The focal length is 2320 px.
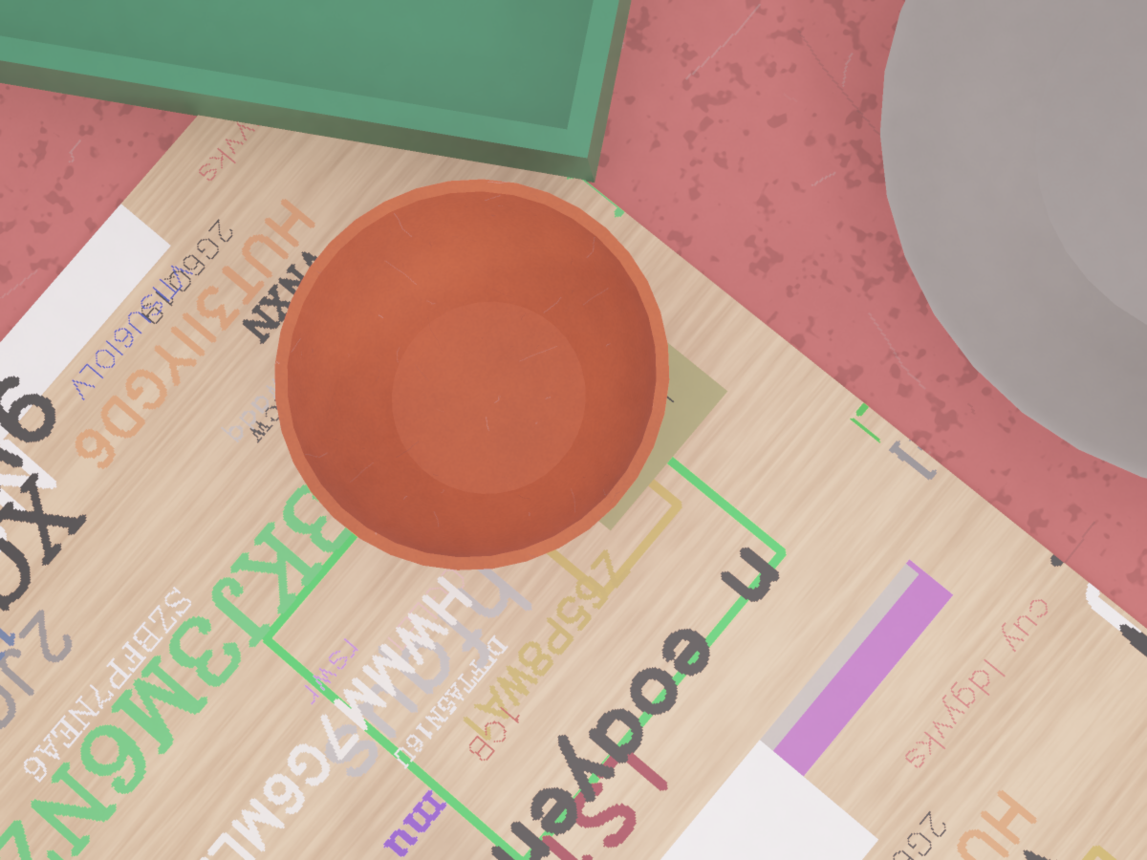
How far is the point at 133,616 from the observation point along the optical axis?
577 millimetres

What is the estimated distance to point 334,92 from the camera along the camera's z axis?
1.877 feet

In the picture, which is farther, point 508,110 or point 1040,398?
point 508,110

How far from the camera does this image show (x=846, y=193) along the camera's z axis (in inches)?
22.80

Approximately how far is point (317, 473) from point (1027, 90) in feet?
0.649

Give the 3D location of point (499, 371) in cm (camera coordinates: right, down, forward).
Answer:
(-1.8, -1.5, 57.4)

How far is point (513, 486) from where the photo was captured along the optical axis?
0.569 metres

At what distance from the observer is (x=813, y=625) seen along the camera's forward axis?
1.841 feet

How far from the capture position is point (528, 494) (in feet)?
1.859

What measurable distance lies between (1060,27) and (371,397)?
0.193 m

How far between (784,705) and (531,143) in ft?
0.489

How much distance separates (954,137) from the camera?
1.852 ft

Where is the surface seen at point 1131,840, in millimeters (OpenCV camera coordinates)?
(131, 96, 546)

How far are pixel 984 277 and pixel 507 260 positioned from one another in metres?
0.116

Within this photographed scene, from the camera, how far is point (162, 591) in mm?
577

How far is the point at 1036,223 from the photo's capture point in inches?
22.35

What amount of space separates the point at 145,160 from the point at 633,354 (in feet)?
0.461

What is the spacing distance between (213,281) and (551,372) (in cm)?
9.0

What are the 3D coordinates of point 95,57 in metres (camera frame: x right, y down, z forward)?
(-0.119, -0.093, 0.579)
